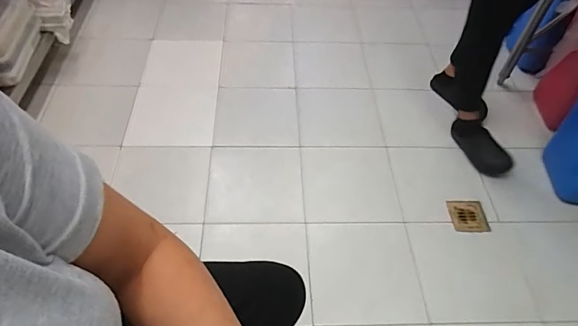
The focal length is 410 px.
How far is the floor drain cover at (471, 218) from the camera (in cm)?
128.8
